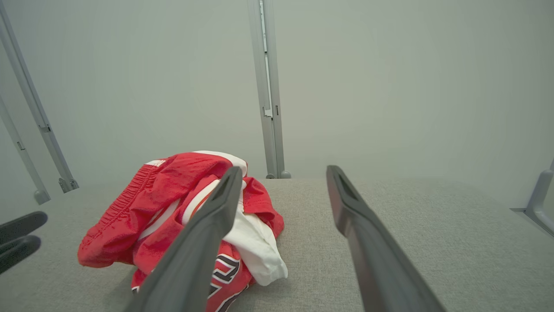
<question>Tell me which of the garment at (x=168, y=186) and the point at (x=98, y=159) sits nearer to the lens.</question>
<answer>garment at (x=168, y=186)</answer>
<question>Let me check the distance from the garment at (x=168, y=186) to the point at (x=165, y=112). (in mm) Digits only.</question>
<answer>682</answer>
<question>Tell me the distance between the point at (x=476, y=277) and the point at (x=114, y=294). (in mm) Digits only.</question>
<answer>440</answer>
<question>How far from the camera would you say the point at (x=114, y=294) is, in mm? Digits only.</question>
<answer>258</answer>
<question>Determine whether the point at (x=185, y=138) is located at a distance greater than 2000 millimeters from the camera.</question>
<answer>No.</answer>
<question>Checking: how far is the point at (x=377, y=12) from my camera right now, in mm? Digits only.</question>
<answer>629</answer>
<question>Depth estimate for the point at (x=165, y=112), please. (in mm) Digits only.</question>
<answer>824</answer>
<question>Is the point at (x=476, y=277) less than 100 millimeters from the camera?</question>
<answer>No.</answer>
